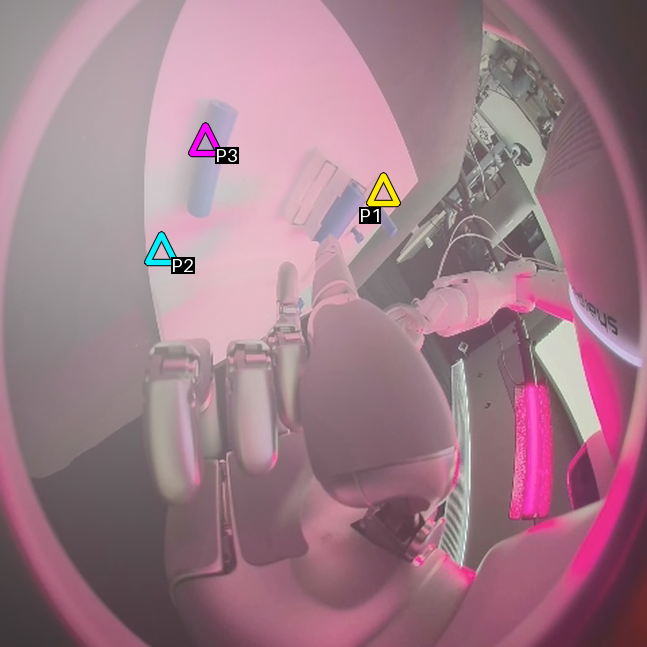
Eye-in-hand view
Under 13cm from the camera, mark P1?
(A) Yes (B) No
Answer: B
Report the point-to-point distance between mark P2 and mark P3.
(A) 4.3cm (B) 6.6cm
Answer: B
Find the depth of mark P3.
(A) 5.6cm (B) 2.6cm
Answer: A
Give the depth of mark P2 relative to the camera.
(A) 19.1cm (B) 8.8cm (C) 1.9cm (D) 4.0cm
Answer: B
